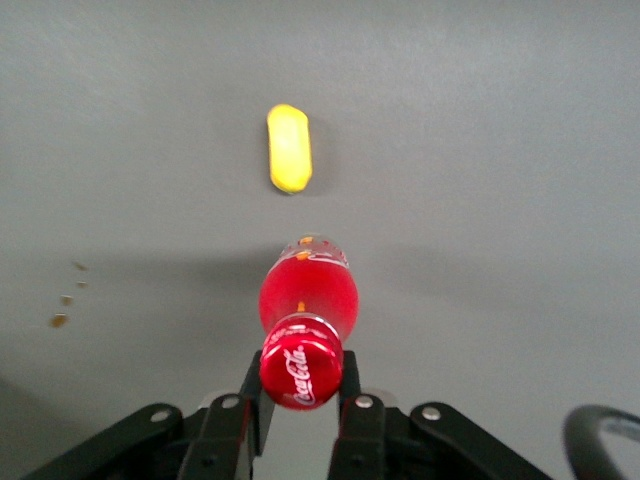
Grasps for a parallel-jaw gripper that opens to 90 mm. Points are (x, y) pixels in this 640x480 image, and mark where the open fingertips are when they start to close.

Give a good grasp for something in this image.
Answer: [[261, 150], [320, 149]]

